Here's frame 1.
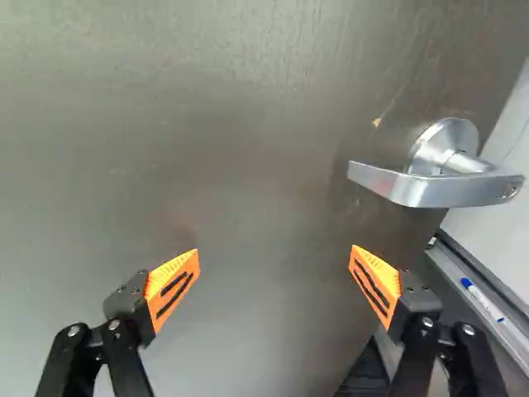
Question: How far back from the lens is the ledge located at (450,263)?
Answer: 57.3 cm

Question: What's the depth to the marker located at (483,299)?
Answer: 46.1 cm

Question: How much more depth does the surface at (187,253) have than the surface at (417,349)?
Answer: 8.0 cm

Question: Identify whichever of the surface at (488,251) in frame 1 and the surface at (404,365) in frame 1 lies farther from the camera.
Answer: the surface at (488,251) in frame 1

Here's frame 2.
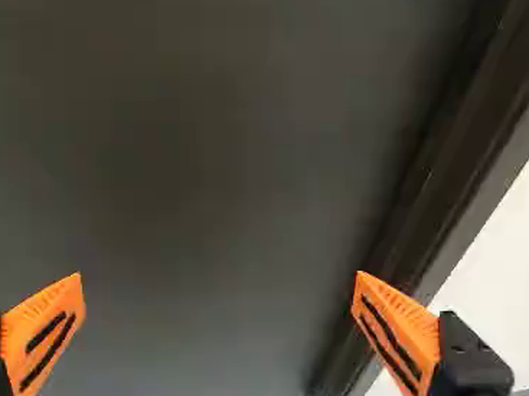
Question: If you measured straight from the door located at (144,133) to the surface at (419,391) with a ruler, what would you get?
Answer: 31.7 cm

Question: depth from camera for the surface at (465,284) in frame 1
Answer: 50.2 cm

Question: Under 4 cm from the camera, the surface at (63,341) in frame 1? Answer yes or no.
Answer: no

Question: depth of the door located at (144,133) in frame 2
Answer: 35.0 cm

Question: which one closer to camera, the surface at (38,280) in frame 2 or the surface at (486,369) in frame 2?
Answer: the surface at (486,369) in frame 2

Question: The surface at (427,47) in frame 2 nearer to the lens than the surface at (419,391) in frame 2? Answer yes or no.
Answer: no

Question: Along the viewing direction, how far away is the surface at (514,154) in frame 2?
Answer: 36.7 cm

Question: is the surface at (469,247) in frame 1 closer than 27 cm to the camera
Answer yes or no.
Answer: no

